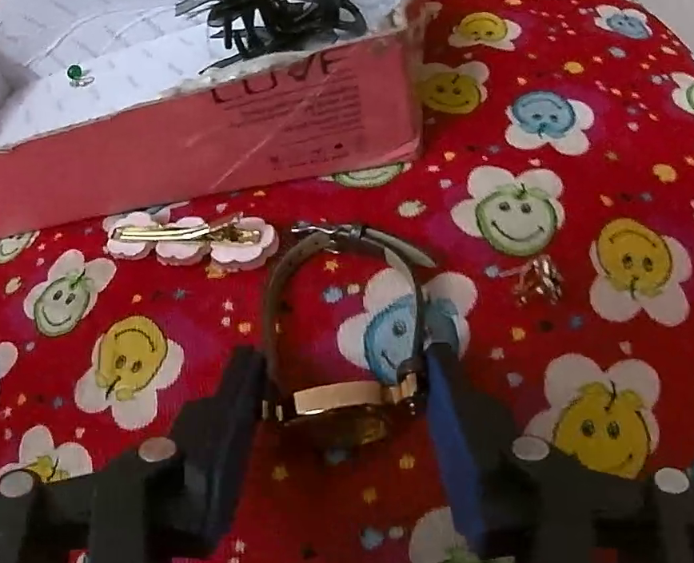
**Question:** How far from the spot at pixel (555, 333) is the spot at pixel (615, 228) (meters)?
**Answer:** Roughly 0.044 meters.

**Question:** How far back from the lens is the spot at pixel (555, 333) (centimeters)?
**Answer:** The spot at pixel (555, 333) sits about 12.6 centimeters away.

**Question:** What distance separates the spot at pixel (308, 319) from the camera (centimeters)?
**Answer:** It's roughly 14.2 centimeters from the lens.

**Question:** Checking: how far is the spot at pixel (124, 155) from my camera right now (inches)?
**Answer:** That's 6.0 inches.

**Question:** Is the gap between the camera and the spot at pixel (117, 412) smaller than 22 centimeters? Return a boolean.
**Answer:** true

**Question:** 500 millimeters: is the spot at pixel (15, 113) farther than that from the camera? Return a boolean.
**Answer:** false

